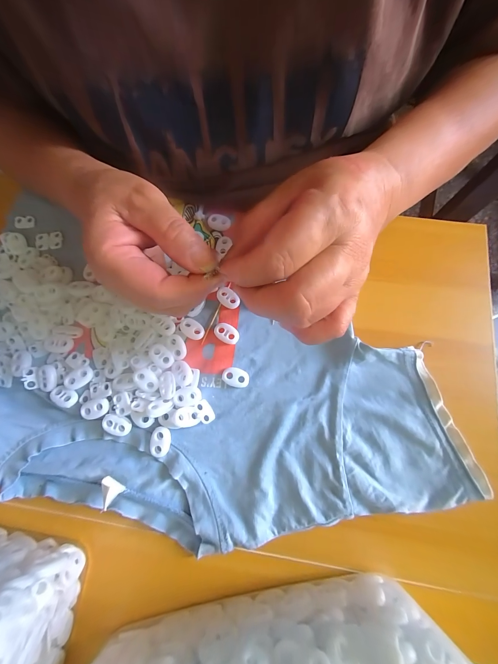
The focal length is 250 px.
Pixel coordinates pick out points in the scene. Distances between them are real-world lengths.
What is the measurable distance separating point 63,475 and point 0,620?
0.08 m

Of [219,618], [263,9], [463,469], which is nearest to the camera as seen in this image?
[263,9]

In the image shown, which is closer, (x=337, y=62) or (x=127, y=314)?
(x=337, y=62)

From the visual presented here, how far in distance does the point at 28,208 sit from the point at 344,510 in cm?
38.7

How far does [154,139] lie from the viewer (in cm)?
18.2

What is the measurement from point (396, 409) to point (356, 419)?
1.28 inches

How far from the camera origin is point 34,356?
0.22m

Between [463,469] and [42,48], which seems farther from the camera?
[463,469]

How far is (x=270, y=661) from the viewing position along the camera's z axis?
0.412ft

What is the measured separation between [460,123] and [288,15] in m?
0.14

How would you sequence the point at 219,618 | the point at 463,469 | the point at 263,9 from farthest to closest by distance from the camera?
1. the point at 463,469
2. the point at 219,618
3. the point at 263,9

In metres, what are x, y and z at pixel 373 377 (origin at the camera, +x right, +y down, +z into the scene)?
(0.102, 0.037, 0.206)

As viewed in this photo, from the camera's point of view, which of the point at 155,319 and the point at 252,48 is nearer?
the point at 252,48

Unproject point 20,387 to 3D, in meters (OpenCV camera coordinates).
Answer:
(-0.196, 0.048, 0.215)

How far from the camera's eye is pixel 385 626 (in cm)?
13.3

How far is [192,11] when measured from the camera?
13.7 centimetres

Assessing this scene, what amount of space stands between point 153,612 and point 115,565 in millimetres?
42

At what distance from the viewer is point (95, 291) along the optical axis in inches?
8.76

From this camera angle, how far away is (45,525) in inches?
7.61

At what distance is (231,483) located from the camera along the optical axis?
19.3cm

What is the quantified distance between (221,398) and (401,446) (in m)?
0.14

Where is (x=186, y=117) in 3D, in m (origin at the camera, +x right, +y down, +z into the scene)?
(-0.043, -0.149, 0.173)

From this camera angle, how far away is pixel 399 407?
0.20 meters
